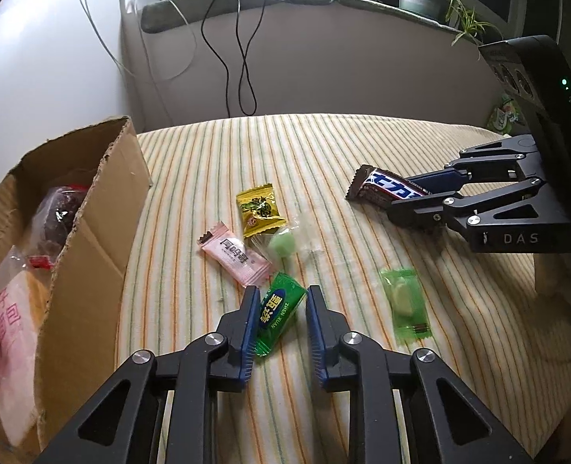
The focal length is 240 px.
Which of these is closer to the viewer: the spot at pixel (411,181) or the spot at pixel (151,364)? spot at pixel (151,364)
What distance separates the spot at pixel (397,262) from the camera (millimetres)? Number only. 146
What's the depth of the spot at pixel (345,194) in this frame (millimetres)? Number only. 182
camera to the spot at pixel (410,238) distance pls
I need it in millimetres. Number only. 158
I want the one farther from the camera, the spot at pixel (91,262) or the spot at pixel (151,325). spot at pixel (151,325)
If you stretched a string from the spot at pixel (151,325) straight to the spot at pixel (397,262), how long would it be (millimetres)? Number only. 154
